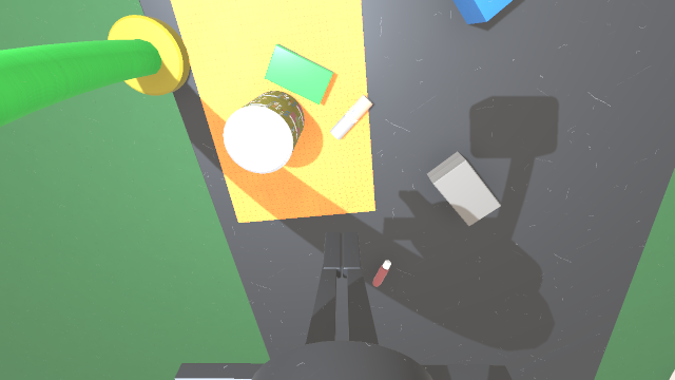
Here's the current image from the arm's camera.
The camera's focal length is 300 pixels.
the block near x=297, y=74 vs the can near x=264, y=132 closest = the can
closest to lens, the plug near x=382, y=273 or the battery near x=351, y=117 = the battery
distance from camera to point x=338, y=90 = 15.6 inches
